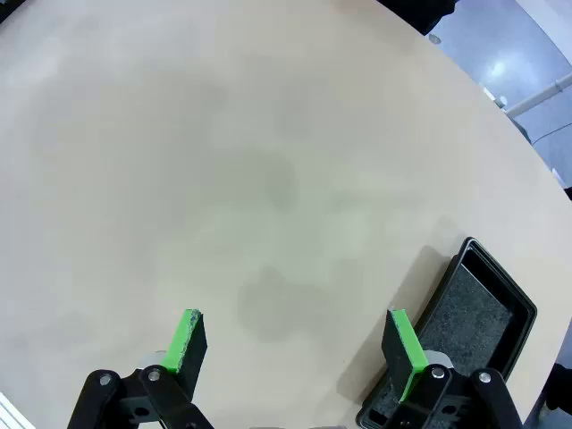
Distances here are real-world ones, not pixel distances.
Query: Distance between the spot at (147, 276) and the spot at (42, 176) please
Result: around 138 mm
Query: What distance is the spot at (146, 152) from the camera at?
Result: around 249 mm
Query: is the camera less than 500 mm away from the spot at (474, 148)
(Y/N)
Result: Y
